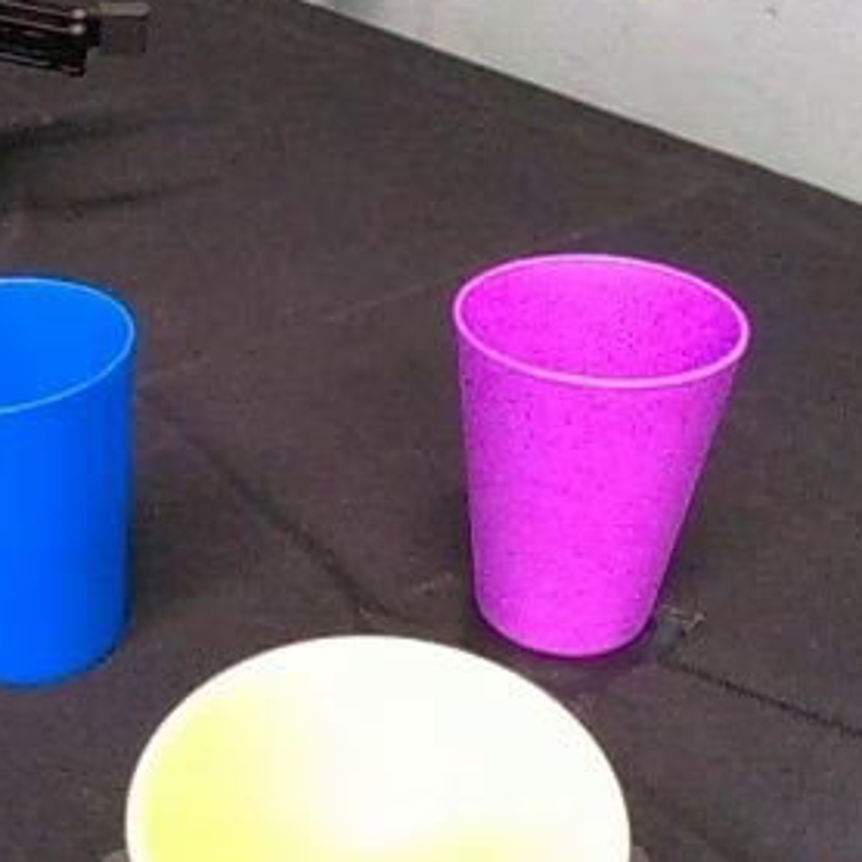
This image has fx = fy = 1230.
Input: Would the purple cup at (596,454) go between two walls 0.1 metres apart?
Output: Yes
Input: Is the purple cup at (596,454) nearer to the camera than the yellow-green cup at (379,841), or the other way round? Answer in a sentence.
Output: The closer one is the yellow-green cup.
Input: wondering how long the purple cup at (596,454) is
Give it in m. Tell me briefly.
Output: About 0.097 metres.
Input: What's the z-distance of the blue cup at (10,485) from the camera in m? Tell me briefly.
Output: About 0.251 metres from the camera.
